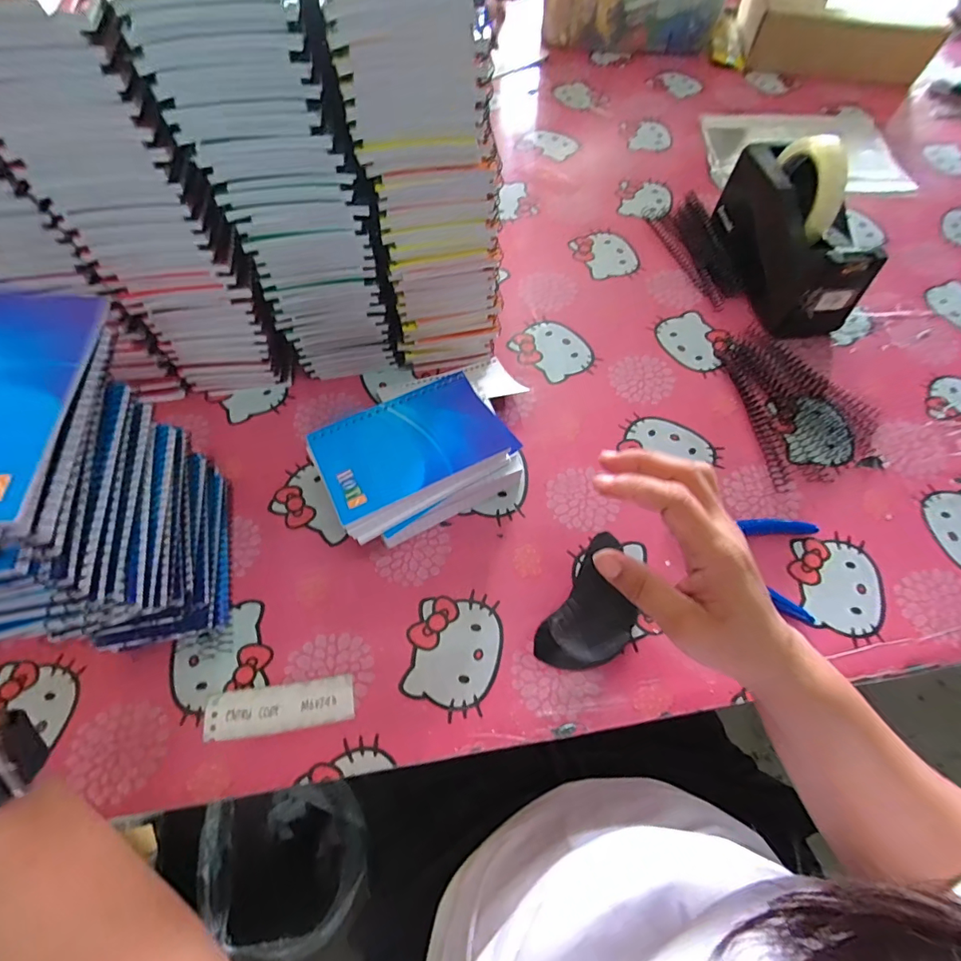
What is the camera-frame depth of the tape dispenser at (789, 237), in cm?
49.6
